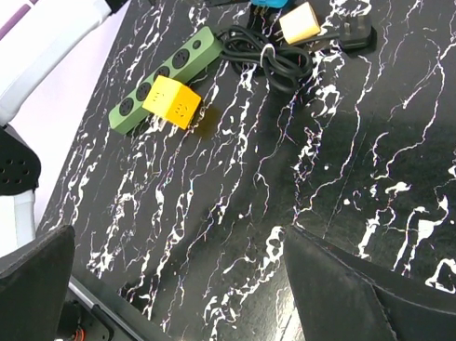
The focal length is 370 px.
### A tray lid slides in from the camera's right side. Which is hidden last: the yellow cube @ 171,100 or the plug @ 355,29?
The yellow cube

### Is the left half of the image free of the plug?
Yes

